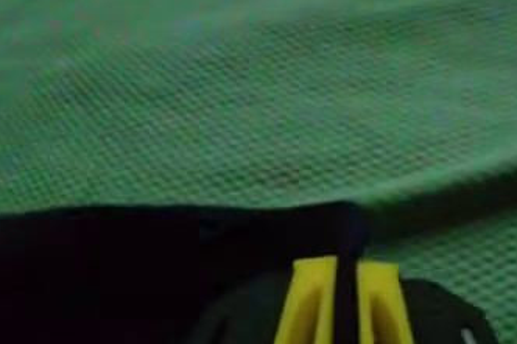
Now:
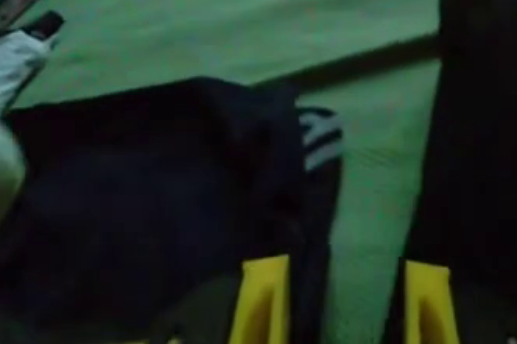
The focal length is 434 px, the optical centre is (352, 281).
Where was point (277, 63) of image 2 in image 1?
[296, 165]
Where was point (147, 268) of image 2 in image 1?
out of view
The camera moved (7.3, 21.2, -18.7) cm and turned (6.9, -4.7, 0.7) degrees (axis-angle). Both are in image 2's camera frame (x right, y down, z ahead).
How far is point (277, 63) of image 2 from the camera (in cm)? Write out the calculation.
Match in image 1: (296, 165)
Lens distortion: too large to triangulate
Estimated depth ≈ 46.3 cm
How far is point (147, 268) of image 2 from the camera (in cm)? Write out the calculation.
Match in image 1: out of view, so can't triangulate
Estimated depth ≈ 34.2 cm
